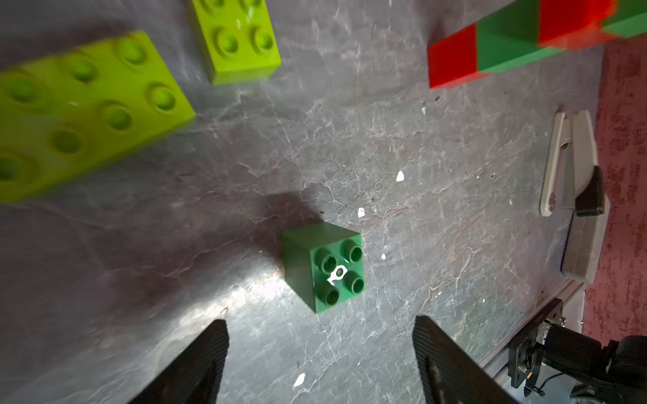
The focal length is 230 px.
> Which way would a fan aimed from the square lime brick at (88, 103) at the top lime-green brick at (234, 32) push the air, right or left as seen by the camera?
Right.
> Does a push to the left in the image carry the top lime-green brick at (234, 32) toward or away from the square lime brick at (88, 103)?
Toward.
